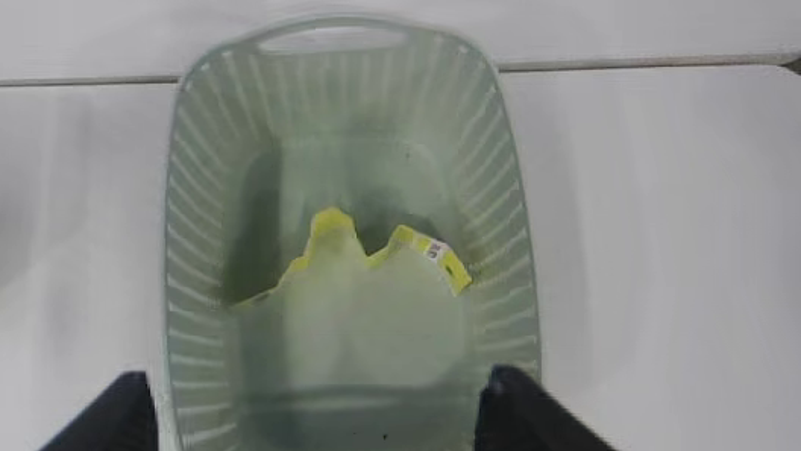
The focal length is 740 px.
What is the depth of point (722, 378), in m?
0.376
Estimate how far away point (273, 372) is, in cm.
38.3
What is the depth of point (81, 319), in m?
0.398
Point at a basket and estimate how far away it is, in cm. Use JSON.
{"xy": [204, 278], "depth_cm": 35.7}
